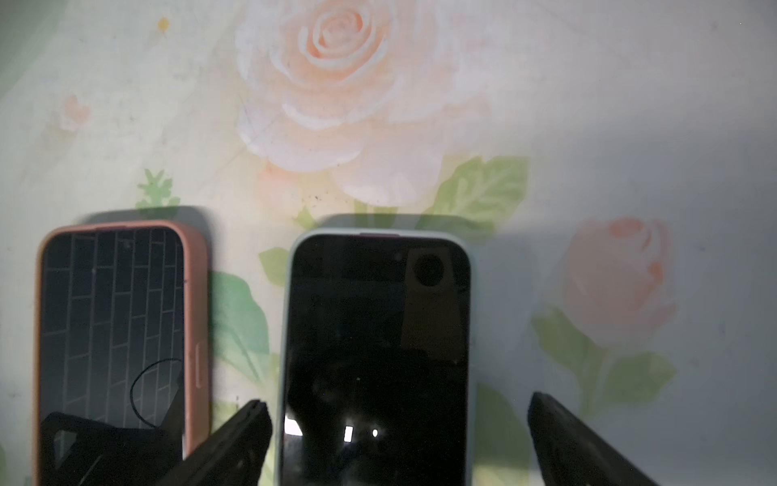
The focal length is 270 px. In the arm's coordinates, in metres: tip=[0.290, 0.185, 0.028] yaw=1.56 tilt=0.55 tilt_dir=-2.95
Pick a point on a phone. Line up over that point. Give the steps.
Phone: at (376, 406)
Spot straight below the gripper: (394, 404)
Offset right in the image ≈ -0.006 m
Offset up in the image ≈ 0.000 m
Image right, in the arm's axes = (cos(yaw), sin(yaw)) = (cos(1.56), sin(1.56)) = (0.011, 1.000)
Image up, in the arm's axes = (-sin(yaw), cos(yaw)) = (-1.000, 0.011)
Move = offset right × image right + offset up × image up = -0.006 × (0.011, 1.000) + 0.000 × (-1.000, 0.011) = (0.000, -0.006) m
Target = tip + move = (0.290, 0.185) + (0.000, -0.006) = (0.290, 0.179) m
Distance to move = √(0.000² + (-0.006)²) = 0.006 m
Lined up already (within 0.02 m)? 0.006 < 0.02, so yes
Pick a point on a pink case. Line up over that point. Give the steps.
Pink case: at (195, 248)
Spot straight below the gripper: (394, 404)
Offset right in the image ≈ -0.086 m
Offset up in the image ≈ 0.053 m
Image right, in the arm's axes = (cos(yaw), sin(yaw)) = (cos(1.56), sin(1.56)) = (0.011, 1.000)
Image up, in the arm's axes = (-sin(yaw), cos(yaw)) = (-1.000, 0.011)
Move = offset right × image right + offset up × image up = -0.086 × (0.011, 1.000) + 0.053 × (-1.000, 0.011) = (-0.054, -0.085) m
Target = tip + move = (0.290, 0.185) + (-0.054, -0.085) = (0.236, 0.100) m
Distance to move = √((-0.054)² + (-0.085)²) = 0.101 m
Lined up already (within 0.02 m)? 0.101 ≥ 0.02, so no
